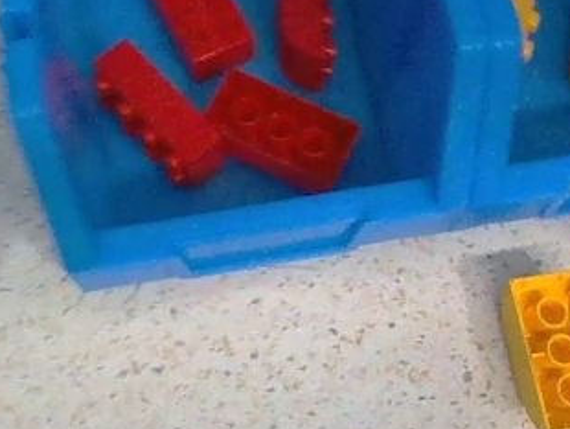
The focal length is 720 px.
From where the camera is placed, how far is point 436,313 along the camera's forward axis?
1.035 feet

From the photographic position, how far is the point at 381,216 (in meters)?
0.269

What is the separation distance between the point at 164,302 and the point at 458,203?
0.132 meters

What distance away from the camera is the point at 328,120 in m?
0.314

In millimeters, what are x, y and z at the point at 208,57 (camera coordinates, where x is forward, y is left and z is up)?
(327, 35, 71)

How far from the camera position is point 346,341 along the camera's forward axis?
309 millimetres

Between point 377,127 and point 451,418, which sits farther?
point 377,127

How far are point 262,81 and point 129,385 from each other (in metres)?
0.142

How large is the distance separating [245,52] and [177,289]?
0.115 metres

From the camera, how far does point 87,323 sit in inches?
12.07

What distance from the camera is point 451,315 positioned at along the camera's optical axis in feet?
1.035

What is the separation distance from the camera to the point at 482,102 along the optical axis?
9.61 inches

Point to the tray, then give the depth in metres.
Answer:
(238, 245), 0.271 metres

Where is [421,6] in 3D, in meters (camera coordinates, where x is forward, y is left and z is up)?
(0.254, -0.048, 0.072)

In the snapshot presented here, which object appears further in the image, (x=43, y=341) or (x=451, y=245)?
(x=451, y=245)

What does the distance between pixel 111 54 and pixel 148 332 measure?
0.121m

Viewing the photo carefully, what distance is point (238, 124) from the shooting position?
313mm

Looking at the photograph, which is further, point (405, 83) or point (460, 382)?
point (460, 382)
